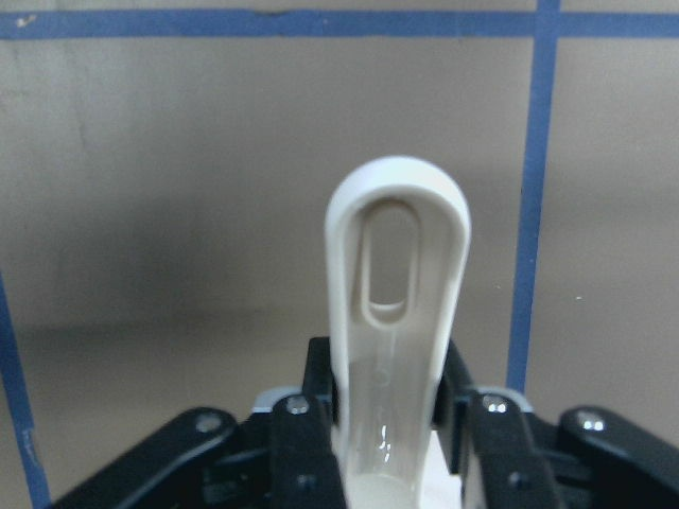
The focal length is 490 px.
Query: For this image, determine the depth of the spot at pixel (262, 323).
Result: It's roughly 21.9 cm from the lens.
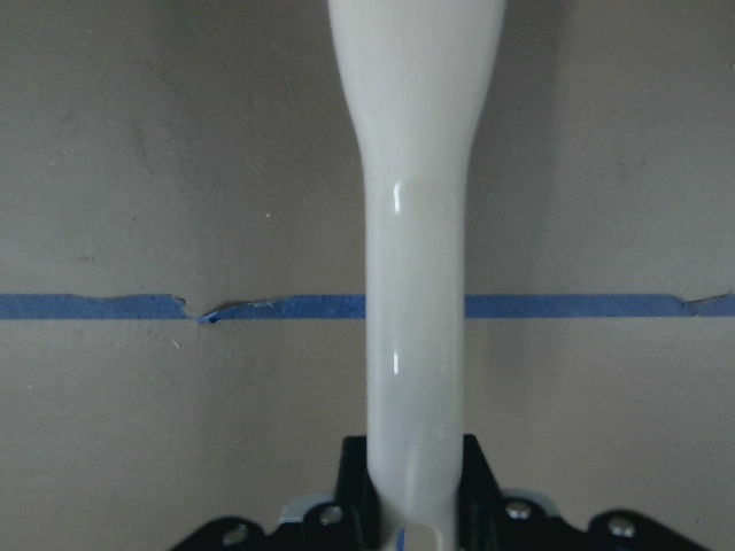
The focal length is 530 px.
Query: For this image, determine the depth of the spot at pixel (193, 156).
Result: It's roughly 17.6 cm from the lens.
